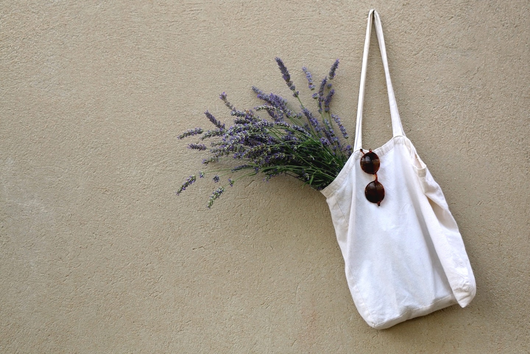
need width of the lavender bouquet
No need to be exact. 10 inches
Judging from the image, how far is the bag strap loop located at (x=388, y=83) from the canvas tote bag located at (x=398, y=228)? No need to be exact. 13 inches
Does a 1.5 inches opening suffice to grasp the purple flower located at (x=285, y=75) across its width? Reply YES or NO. YES
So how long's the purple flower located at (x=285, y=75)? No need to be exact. 4 inches
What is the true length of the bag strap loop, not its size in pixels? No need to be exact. 13 inches
